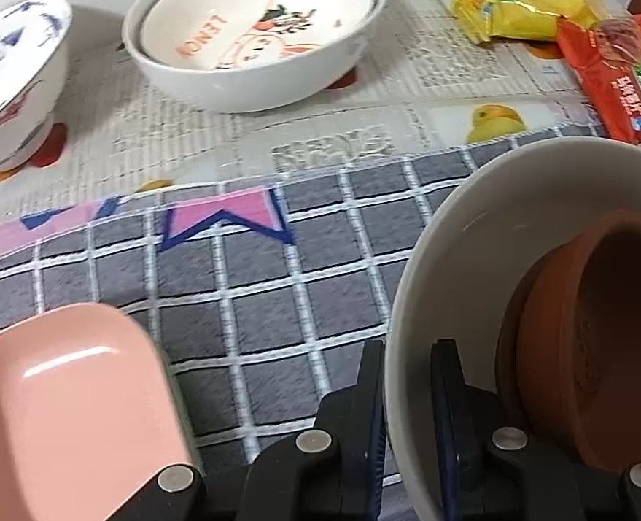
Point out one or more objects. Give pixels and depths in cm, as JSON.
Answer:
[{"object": "cloth", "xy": [270, 287], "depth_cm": 25.1}, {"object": "brown clay dish", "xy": [620, 346], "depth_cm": 10.9}, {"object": "pink plate", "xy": [58, 433], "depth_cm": 20.6}]

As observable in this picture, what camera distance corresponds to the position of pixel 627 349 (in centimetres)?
10.7

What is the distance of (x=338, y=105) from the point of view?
31.2 centimetres

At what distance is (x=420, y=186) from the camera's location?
0.273 metres

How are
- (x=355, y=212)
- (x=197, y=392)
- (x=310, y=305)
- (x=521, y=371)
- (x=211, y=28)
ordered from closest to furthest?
(x=521, y=371) → (x=197, y=392) → (x=310, y=305) → (x=355, y=212) → (x=211, y=28)

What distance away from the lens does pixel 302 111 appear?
1.013 feet

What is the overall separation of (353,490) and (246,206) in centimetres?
21.8

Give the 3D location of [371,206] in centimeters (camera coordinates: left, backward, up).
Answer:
(-3.0, -26.8, 3.3)

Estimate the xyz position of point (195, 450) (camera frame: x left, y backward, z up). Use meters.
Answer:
(0.061, -0.189, -0.086)

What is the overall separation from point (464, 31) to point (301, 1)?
14.8 cm

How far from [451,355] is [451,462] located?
2.9cm

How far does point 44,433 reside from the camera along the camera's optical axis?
206 millimetres

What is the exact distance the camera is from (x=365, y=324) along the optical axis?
0.237m

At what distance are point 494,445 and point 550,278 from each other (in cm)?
3.6

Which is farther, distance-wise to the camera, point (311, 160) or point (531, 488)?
point (311, 160)

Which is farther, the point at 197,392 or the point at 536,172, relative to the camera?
the point at 197,392

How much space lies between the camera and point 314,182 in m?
0.276

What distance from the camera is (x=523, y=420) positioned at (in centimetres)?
8.5
